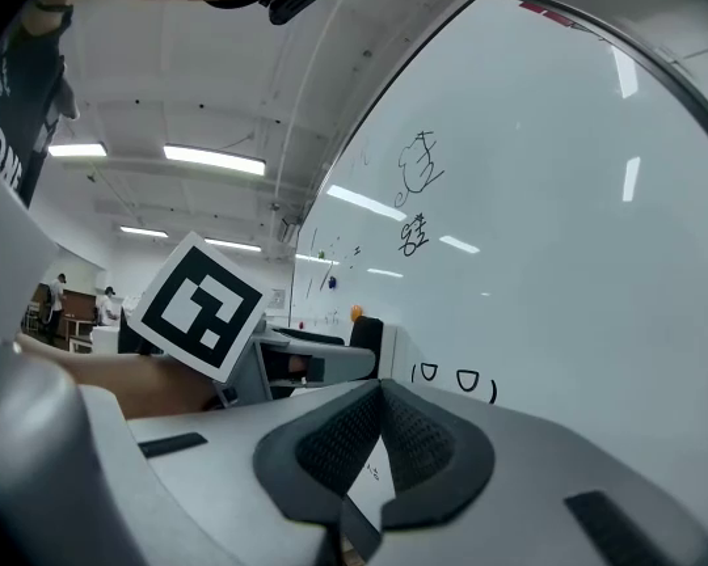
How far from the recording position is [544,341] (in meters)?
0.09

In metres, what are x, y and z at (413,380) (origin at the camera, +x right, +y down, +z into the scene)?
(0.060, 0.103, 0.188)

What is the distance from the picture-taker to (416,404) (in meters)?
0.08

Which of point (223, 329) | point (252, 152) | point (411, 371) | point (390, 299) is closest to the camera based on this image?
point (223, 329)

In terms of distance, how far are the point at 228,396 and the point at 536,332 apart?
7.68 inches

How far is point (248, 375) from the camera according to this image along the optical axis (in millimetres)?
110

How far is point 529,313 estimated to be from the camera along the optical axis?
99 mm

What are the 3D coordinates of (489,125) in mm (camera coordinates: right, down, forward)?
(123, -152, 130)

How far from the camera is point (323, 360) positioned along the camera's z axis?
0.485ft

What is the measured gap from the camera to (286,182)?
2978 mm

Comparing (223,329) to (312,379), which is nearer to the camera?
(223,329)

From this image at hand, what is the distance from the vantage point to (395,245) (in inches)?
9.83

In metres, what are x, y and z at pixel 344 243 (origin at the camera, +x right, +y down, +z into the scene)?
(-0.022, -0.086, 0.421)

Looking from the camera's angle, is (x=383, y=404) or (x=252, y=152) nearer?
(x=383, y=404)

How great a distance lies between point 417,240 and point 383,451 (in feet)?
0.90

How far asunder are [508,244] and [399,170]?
206 mm

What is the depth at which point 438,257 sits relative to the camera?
180 mm

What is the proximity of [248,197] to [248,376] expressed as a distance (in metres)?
4.00

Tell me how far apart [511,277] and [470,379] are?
0.09m

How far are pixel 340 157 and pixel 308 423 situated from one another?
26.83 inches

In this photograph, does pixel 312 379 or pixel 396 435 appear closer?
pixel 396 435

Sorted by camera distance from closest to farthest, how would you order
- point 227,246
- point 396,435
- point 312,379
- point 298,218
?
1. point 396,435
2. point 312,379
3. point 298,218
4. point 227,246

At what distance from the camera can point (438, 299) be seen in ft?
0.57
